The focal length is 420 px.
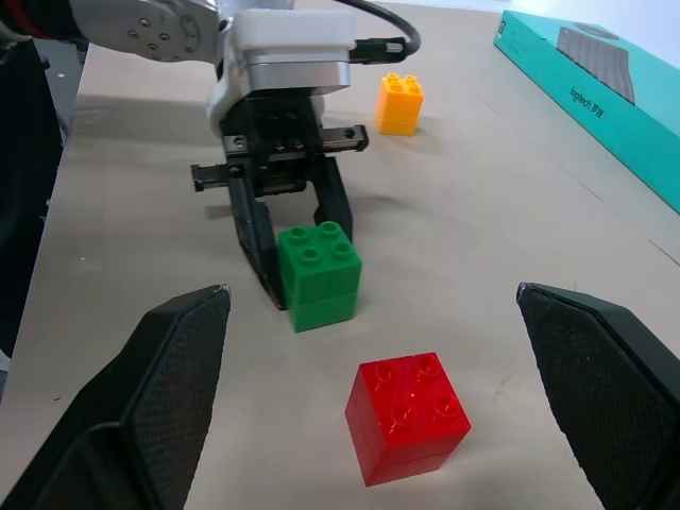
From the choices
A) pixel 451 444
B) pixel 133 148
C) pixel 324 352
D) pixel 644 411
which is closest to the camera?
pixel 644 411

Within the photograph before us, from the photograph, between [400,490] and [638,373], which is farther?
[400,490]

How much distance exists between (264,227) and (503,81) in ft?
1.32

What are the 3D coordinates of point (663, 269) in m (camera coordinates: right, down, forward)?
(0.215, 0.010, 0.270)

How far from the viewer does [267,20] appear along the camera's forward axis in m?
0.15

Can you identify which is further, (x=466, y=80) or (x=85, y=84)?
(x=466, y=80)

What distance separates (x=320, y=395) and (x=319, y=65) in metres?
0.14

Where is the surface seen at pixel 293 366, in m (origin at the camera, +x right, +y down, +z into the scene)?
(-0.018, 0.048, 0.182)

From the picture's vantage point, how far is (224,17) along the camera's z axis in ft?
0.73

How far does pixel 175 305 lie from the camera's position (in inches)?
3.10

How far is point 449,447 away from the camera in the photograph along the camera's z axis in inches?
5.68

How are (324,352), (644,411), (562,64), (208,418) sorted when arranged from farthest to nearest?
(562,64)
(324,352)
(208,418)
(644,411)

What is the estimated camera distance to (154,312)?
7.5cm

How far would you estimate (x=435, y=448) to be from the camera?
0.14 meters

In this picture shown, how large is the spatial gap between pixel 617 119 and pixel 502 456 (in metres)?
0.34

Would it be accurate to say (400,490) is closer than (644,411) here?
No

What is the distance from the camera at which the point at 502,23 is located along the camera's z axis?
525mm

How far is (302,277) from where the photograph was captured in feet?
0.57

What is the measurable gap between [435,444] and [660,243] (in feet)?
0.85

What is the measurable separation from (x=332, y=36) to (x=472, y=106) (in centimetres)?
29.2

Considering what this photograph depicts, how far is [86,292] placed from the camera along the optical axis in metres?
0.19

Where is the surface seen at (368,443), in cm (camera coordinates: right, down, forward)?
(1.2, 6.6, 14.6)

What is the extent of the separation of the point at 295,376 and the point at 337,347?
0.079ft
